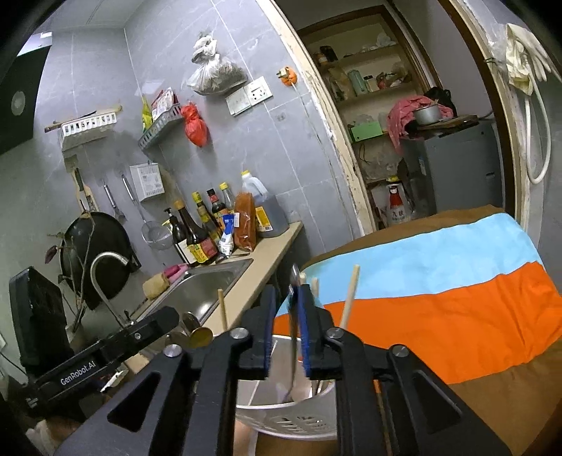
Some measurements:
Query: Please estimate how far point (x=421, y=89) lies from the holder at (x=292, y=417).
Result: 2.114 m
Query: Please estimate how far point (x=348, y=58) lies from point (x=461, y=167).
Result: 1.383 m
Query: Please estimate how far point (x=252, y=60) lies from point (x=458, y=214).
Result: 0.779 m
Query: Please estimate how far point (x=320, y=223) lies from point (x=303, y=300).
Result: 0.707 m
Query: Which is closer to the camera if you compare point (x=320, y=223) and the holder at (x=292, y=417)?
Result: the holder at (x=292, y=417)
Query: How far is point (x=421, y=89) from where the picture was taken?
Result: 1.216 m
